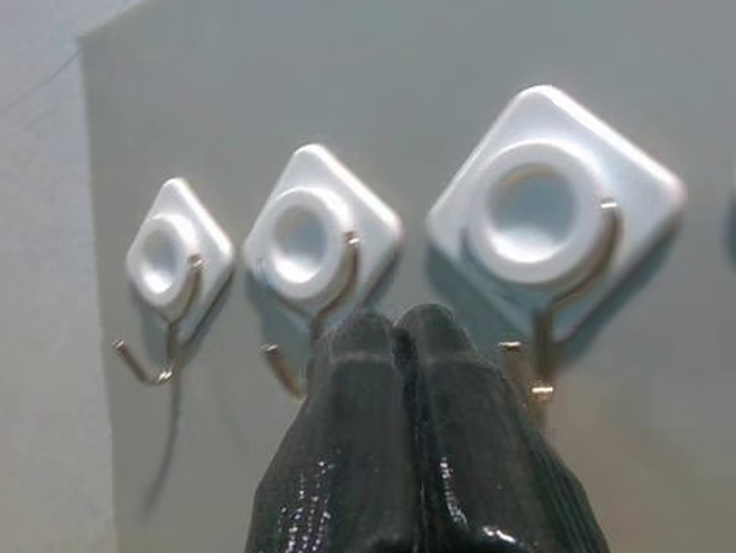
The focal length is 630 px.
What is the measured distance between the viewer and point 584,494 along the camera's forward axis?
0.066 metres

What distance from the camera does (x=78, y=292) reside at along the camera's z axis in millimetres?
236

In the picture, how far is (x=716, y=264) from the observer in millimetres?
107

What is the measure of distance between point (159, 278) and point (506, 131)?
4.76 inches

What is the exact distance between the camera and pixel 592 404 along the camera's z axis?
0.119 meters

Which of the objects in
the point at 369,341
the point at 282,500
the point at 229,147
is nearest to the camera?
the point at 282,500

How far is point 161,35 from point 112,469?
151 millimetres

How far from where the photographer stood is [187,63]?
19.3cm

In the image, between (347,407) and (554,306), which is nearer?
(347,407)

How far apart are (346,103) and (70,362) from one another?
0.160 metres

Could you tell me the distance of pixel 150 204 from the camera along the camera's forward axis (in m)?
0.204

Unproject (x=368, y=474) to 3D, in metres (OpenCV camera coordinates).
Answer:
(0.000, 0.019, 0.061)

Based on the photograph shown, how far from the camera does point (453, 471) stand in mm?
62

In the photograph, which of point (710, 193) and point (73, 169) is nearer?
point (710, 193)

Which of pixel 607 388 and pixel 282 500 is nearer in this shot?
pixel 282 500

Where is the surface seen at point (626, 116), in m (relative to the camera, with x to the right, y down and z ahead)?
(0.046, -0.029, 0.115)

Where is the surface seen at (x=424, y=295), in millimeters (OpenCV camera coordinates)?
(12, 4, 141)

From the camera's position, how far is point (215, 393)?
0.186m

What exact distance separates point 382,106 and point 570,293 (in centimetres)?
6.1

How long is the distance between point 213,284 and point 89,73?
0.104 meters

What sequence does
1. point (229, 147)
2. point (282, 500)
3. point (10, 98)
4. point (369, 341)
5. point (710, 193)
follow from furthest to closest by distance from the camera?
1. point (10, 98)
2. point (229, 147)
3. point (710, 193)
4. point (369, 341)
5. point (282, 500)

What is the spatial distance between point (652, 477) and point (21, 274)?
255 mm

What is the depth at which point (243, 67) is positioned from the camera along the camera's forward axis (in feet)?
0.580
